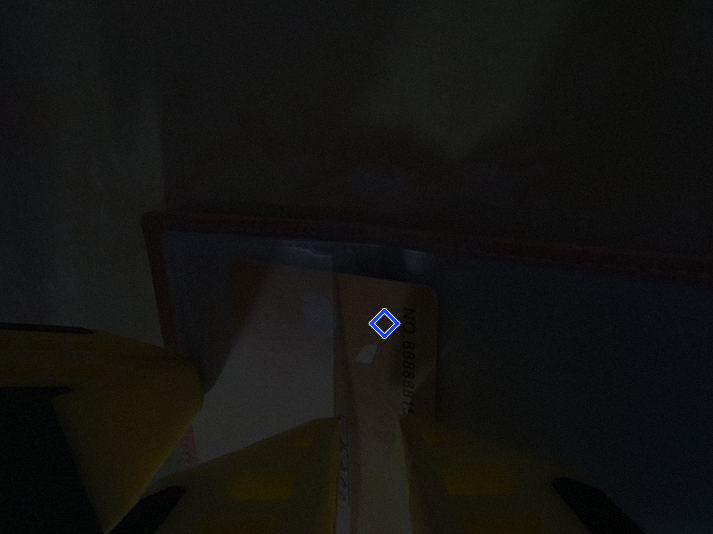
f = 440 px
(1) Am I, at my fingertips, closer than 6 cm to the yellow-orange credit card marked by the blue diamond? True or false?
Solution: True.
